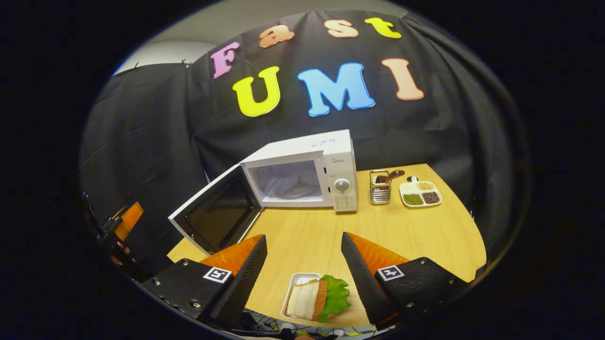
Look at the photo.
Input: the camera and point (x=419, y=159) more than 30 cm apart?
Output: yep
Input: Point (x=419, y=159) to point (x=292, y=279), how far?
Output: 85.1 cm
Input: Camera-to-point (x=279, y=266) range?
Output: 33.8 cm
Input: From point (x=395, y=256), how far is point (x=279, y=266)?
Output: 36.0 cm
